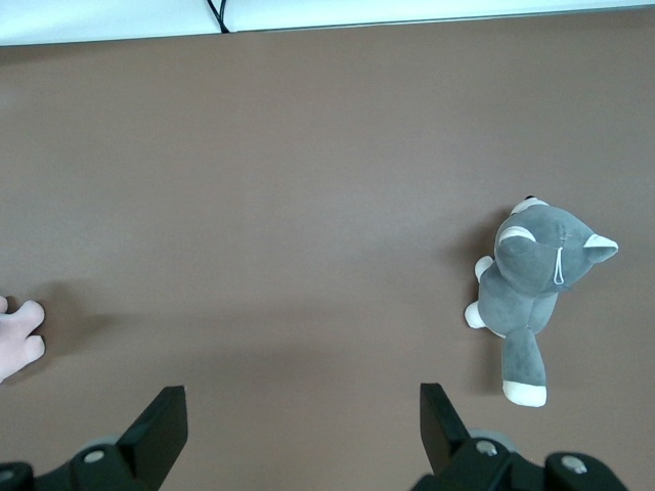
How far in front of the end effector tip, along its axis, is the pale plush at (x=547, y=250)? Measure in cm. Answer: 30.8 centimetres
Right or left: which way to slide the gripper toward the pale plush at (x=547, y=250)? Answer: Right
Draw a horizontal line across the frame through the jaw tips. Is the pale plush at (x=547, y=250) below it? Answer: No
